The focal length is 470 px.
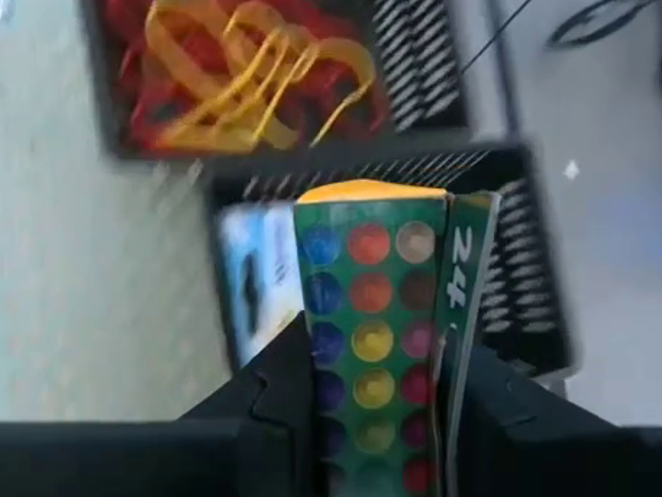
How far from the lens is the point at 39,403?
18.6cm

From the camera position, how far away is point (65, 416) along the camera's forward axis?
0.19 metres

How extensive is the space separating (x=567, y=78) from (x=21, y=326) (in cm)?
191.8

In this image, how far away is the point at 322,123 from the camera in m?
0.24

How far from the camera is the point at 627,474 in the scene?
0.126ft

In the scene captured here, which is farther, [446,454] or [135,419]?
[135,419]

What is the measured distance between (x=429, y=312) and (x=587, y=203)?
1.83 m

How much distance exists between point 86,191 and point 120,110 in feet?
0.16

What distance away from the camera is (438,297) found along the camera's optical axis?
0.07m

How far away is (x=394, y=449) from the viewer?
0.253 feet

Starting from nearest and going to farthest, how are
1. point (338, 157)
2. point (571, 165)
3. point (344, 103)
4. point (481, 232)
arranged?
1. point (481, 232)
2. point (338, 157)
3. point (344, 103)
4. point (571, 165)

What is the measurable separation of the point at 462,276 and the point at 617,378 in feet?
6.19

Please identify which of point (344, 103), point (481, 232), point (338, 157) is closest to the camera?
point (481, 232)

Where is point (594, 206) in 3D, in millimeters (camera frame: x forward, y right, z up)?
(1673, 945, 151)

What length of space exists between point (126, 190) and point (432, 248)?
17.0 centimetres

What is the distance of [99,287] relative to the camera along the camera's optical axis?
0.650 feet

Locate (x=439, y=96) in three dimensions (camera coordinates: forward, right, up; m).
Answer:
(0.219, 0.051, 0.071)

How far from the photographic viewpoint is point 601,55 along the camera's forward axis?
1789mm

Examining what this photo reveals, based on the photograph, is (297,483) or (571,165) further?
(571,165)

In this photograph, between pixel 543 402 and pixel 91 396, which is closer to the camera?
pixel 543 402

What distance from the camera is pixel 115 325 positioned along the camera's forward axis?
19.8cm

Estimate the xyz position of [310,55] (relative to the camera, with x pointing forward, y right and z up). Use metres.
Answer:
(0.230, -0.010, 0.095)

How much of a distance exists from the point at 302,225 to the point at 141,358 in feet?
0.51
